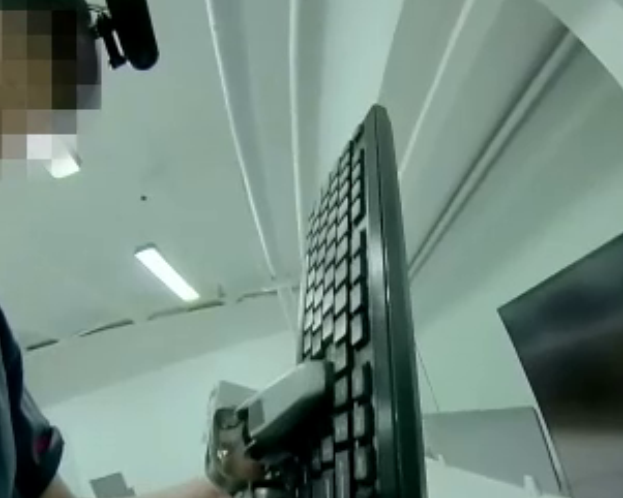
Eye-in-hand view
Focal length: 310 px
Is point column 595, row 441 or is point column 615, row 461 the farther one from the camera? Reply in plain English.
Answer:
Point column 595, row 441, by depth.
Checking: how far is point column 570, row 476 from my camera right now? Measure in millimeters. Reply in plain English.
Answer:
It's 279 millimetres away.
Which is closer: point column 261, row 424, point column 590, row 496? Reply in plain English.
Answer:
Should be point column 261, row 424.
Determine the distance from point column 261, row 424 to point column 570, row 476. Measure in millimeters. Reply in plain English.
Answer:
Close to 477 millimetres.
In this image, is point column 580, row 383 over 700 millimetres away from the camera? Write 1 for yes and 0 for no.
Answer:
0
